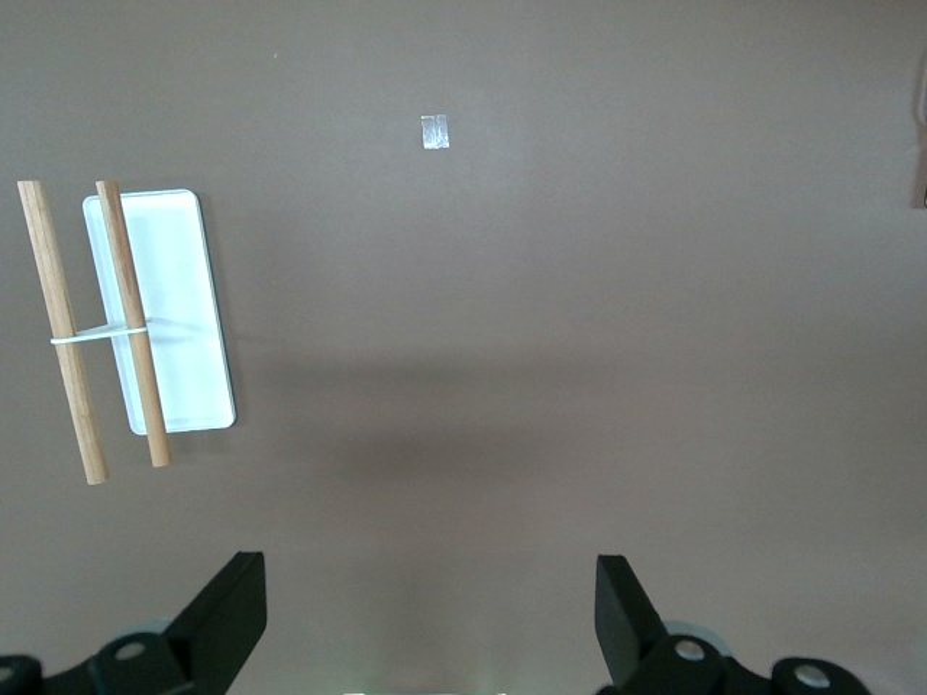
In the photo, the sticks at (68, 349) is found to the left of the gripper.
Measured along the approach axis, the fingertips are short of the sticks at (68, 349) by 276 mm.
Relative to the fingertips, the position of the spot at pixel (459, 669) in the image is lower.
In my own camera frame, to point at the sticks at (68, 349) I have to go up.
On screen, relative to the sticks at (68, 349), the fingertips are lower.
